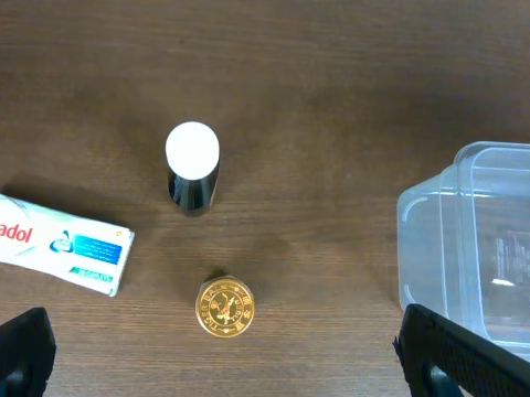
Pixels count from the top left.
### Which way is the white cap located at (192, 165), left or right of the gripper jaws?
left

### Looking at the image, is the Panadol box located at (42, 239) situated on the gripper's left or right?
left

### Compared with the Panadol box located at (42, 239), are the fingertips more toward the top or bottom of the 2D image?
bottom

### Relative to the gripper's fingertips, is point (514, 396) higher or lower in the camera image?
lower

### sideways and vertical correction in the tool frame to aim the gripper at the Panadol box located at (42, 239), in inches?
left: 5.4in, down: 2.7in

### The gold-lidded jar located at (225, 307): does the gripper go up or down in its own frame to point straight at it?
down

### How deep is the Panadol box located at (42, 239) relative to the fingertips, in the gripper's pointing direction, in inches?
5.9in

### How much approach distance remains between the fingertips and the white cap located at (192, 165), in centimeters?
11.9cm

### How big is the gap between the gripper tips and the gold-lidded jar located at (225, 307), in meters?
0.152m

